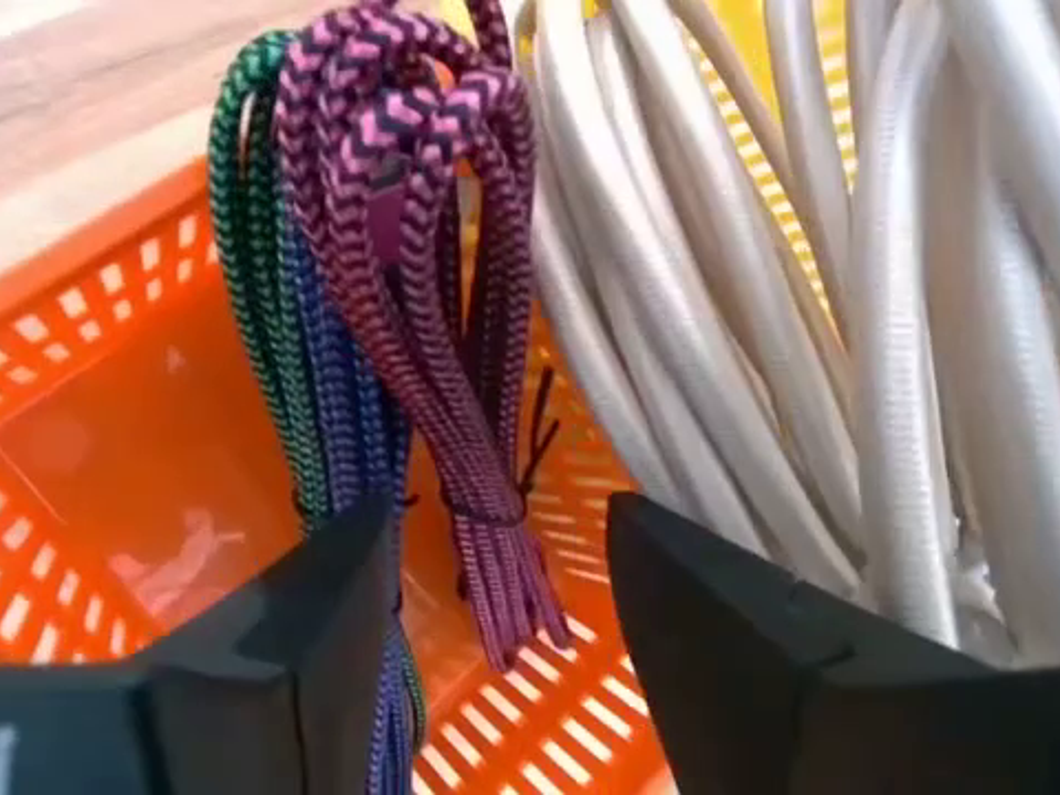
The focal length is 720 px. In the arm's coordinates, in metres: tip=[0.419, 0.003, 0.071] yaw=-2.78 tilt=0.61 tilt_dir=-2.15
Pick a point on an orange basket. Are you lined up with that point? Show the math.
Orange basket: pixel (16, 464)
Spot straight below the gripper: (484, 522)
Error right in the image ≈ -0.067 m
Error up in the image ≈ 0.007 m
Image right, in the arm's axes = (cos(yaw), sin(yaw)) = (cos(-2.78), sin(-2.78)) = (-0.935, -0.354)
Image up, in the arm's axes = (-sin(yaw), cos(yaw)) = (0.354, -0.935)
Move = error right × image right + error up × image up = -0.067 × (-0.935, -0.354) + 0.007 × (0.354, -0.935) = (0.065, 0.017) m
Target = tip + move = (0.419, 0.003) + (0.065, 0.017) = (0.484, 0.020) m
Length of the move = √(0.065² + 0.017²) = 0.067 m
Lined up (within 0.02 m)? 0.067 ≥ 0.02, so no
